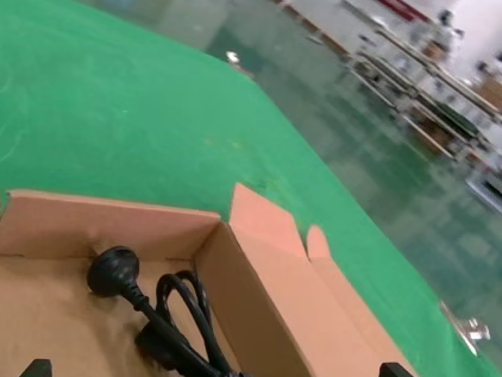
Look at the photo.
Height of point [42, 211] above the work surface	53 mm.
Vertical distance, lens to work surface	261 mm.
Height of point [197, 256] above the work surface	20 mm.
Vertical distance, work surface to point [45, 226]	41 mm.
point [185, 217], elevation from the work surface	55 mm.
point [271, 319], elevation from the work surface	52 mm.
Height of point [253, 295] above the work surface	48 mm.
